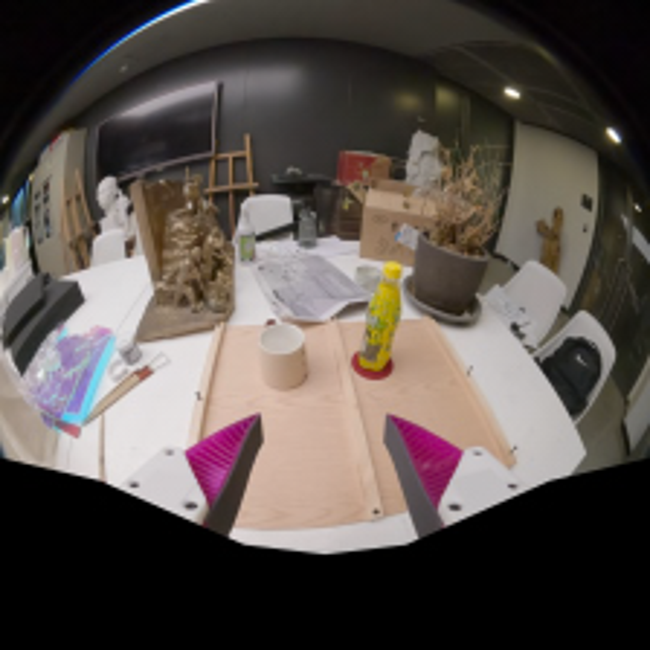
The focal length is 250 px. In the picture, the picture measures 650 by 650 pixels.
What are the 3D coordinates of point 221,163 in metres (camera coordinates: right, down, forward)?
(-1.003, -1.555, 1.946)

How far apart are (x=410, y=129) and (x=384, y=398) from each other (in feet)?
9.453

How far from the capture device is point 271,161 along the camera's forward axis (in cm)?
204.6

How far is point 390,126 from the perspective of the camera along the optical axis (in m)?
1.992

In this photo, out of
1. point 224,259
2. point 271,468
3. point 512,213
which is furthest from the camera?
point 512,213

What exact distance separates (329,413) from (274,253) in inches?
27.75

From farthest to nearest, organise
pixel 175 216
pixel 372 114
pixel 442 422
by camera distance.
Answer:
pixel 372 114
pixel 175 216
pixel 442 422

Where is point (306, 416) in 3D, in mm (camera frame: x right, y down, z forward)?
(-34, 162, 425)

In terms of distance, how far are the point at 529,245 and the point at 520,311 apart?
3081 millimetres

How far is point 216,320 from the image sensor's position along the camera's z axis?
58.5 cm

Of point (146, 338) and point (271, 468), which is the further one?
point (146, 338)

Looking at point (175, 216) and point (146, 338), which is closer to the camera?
point (146, 338)

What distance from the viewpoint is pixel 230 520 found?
0.078 m

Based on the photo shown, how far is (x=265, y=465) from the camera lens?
0.344 m

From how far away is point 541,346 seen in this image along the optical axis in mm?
972

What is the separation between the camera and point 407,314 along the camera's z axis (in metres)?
0.697

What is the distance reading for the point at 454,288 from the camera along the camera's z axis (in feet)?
2.038

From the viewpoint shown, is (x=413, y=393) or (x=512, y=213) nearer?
(x=413, y=393)

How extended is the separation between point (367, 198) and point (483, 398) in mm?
793

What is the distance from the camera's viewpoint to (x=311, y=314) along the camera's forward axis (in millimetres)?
657

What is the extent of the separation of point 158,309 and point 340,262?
2.181 ft

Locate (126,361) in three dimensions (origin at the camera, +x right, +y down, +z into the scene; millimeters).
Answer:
(-479, 89, 462)

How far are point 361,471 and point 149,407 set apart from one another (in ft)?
1.358
